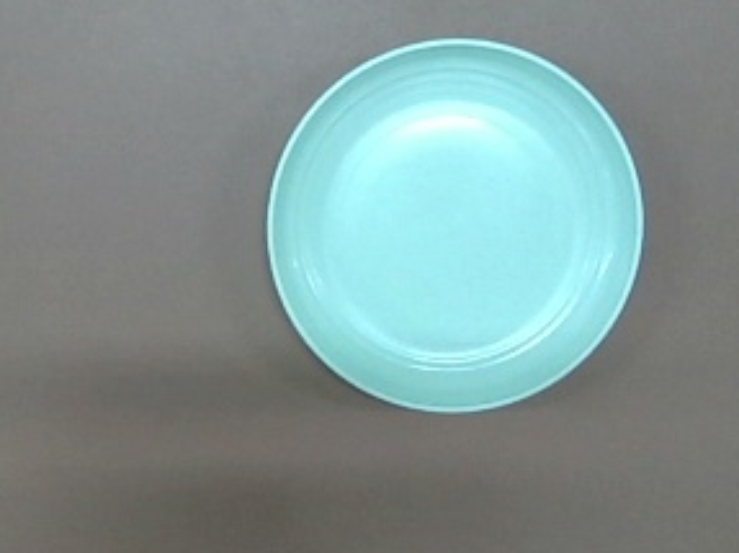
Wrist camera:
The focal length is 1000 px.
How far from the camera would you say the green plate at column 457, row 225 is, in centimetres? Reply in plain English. About 54.5 centimetres.
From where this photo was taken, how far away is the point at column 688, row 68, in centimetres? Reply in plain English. 54.9 centimetres.
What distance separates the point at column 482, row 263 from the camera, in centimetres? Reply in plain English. Roughly 54.8 centimetres.
